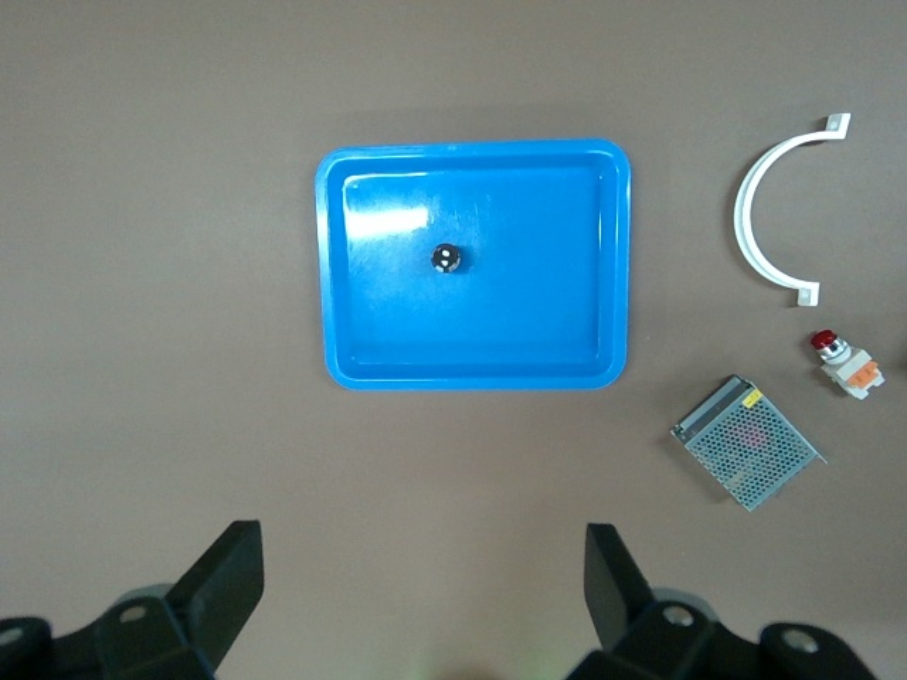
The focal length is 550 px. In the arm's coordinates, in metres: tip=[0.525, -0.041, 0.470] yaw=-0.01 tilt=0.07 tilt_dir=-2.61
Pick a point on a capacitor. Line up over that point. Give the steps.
Capacitor: at (447, 257)
Where the gripper would land: (474, 348)
Gap right in the image ≈ -0.025 m
Gap up in the image ≈ 0.103 m
Image right, in the arm's axes = (cos(yaw), sin(yaw)) = (cos(-0.01), sin(-0.01)) = (1.000, -0.010)
Image up, in the arm's axes = (-sin(yaw), cos(yaw)) = (0.010, 1.000)
Move = gap right * image right + gap up * image up = -0.025 * (1.000, -0.010) + 0.103 * (0.010, 1.000) = (-0.024, 0.103) m
New position = tip + move = (0.525, -0.041) + (-0.024, 0.103) = (0.501, 0.062) m
Distance to move = sqrt((-0.024)^2 + 0.103^2) = 0.106 m
Lined up already (within 0.02 m)? 0.106 >= 0.02, so no
